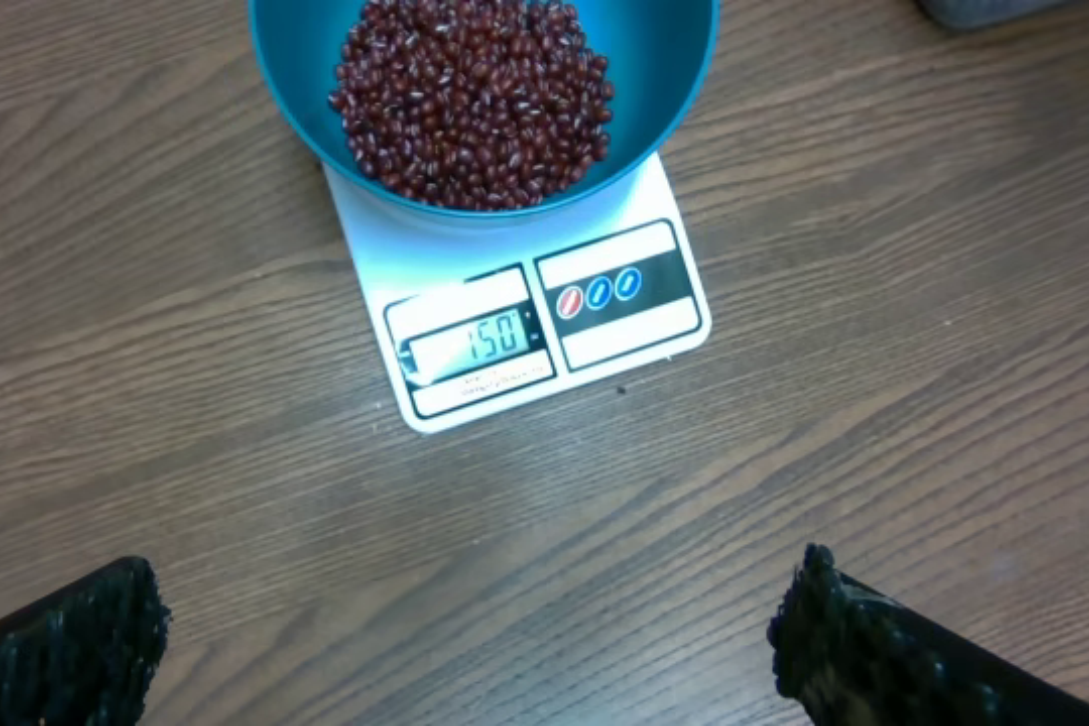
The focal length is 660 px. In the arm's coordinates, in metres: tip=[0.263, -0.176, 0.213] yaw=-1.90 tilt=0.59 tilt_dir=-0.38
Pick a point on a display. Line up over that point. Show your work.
Display: at (485, 341)
Going straight down, the gripper lands at: (467, 497)
Offset right in the image ≈ 0.008 m
Offset up in the image ≈ 0.072 m
Image right, in the arm's axes = (cos(yaw), sin(yaw)) = (cos(-1.90), sin(-1.90)) = (-0.323, -0.946)
Image up, in the arm's axes = (-sin(yaw), cos(yaw)) = (0.946, -0.323)
Move = offset right * image right + offset up * image up = 0.008 * (-0.323, -0.946) + 0.072 * (0.946, -0.323) = (0.066, -0.031) m
New position = tip + move = (0.263, -0.176) + (0.066, -0.031) = (0.329, -0.207) m
Length of the move = sqrt(0.066^2 + (-0.031)^2) = 0.073 m
Lined up before moving (within 0.02 m)? 0.073 >= 0.02, so no
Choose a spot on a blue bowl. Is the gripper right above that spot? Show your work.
Blue bowl: at (654, 33)
Going straight down, the gripper lands at: (467, 497)
Offset right in the image ≈ 0.076 m
Offset up in the image ≈ 0.194 m
Image right, in the arm's axes = (cos(yaw), sin(yaw)) = (cos(-1.90), sin(-1.90)) = (-0.323, -0.946)
Image up, in the arm's axes = (-sin(yaw), cos(yaw)) = (0.946, -0.323)
Move = offset right * image right + offset up * image up = 0.076 * (-0.323, -0.946) + 0.194 * (0.946, -0.323) = (0.159, -0.135) m
New position = tip + move = (0.263, -0.176) + (0.159, -0.135) = (0.422, -0.311) m
Length of the move = sqrt(0.159^2 + (-0.135)^2) = 0.209 m
Lined up (within 0.02 m)? 0.209 >= 0.02, so no
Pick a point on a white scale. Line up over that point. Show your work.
White scale: at (525, 305)
Going straight down, the gripper lands at: (467, 497)
Offset right in the image ≈ 0.027 m
Offset up in the image ≈ 0.088 m
Image right, in the arm's axes = (cos(yaw), sin(yaw)) = (cos(-1.90), sin(-1.90)) = (-0.323, -0.946)
Image up, in the arm's axes = (-sin(yaw), cos(yaw)) = (0.946, -0.323)
Move = offset right * image right + offset up * image up = 0.027 * (-0.323, -0.946) + 0.088 * (0.946, -0.323) = (0.075, -0.054) m
New position = tip + move = (0.263, -0.176) + (0.075, -0.054) = (0.338, -0.230) m
Length of the move = sqrt(0.075^2 + (-0.054)^2) = 0.092 m
Lined up before moving (within 0.02 m)? 0.092 >= 0.02, so no
